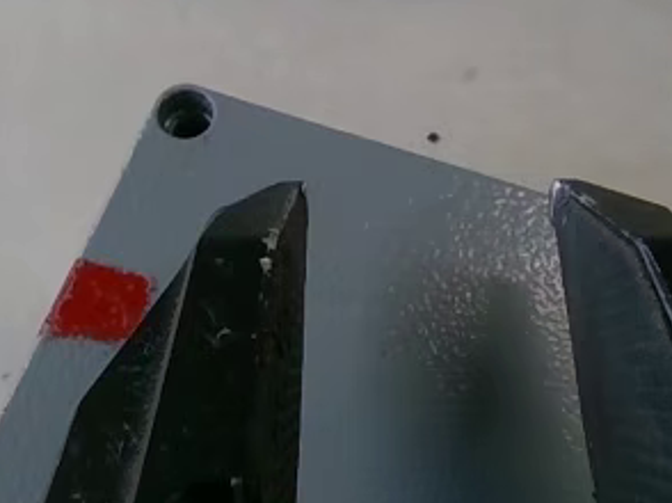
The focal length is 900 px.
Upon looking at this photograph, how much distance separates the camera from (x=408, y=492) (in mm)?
104

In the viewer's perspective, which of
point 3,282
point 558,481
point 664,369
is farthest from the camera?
point 3,282

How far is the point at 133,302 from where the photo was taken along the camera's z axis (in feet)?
0.368

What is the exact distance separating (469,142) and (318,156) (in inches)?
2.81

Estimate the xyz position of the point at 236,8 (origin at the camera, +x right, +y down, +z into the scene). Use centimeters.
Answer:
(-2.2, -5.4, 19.6)

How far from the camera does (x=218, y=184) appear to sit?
0.390 feet

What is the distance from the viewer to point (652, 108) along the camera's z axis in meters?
0.189

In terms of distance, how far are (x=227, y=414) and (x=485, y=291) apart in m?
0.058

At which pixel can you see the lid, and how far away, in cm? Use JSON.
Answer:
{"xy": [366, 346], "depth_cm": 11.1}

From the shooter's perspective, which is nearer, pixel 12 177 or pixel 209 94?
pixel 209 94

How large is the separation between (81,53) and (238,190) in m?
0.089

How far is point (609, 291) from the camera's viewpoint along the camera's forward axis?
81 millimetres

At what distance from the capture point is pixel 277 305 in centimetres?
7.5

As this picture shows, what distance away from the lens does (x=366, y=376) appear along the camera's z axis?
0.360 feet

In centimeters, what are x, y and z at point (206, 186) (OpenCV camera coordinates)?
(-1.7, -0.9, 11.9)

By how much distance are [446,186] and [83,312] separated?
0.049 meters

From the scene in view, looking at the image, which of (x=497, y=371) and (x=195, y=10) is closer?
(x=497, y=371)

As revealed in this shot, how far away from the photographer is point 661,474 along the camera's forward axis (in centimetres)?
7.2
